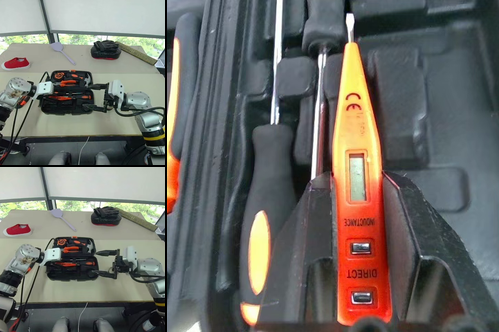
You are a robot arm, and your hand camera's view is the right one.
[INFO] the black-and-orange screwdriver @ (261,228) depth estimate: 0.11 meters
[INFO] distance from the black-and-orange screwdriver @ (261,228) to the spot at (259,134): 0.04 meters
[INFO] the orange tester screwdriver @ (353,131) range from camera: 0.10 meters
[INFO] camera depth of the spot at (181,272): 0.11 meters
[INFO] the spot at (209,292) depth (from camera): 0.11 meters
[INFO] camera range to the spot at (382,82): 0.11 meters
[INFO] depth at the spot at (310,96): 0.12 meters
